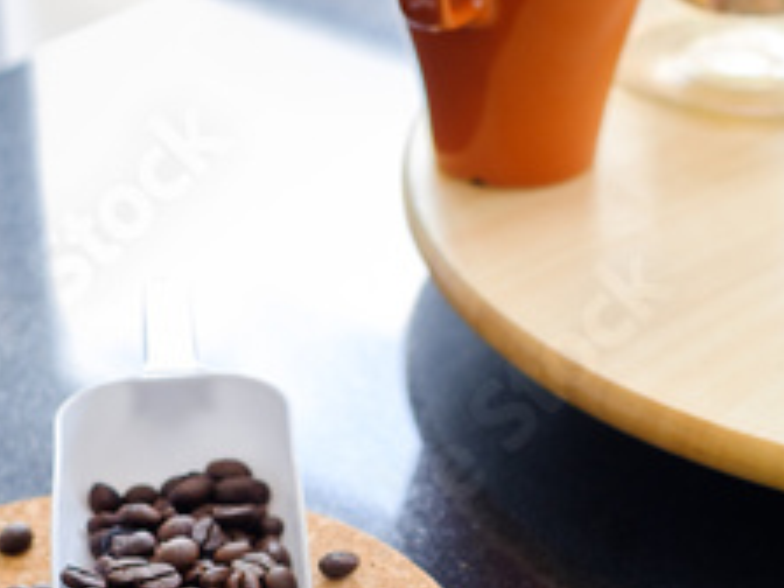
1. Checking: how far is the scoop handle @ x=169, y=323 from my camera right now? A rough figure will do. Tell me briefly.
I'd estimate 87 cm.
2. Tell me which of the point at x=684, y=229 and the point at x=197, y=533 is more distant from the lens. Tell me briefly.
The point at x=684, y=229, I'd say.
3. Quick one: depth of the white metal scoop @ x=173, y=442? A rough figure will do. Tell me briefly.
That's 86 cm.
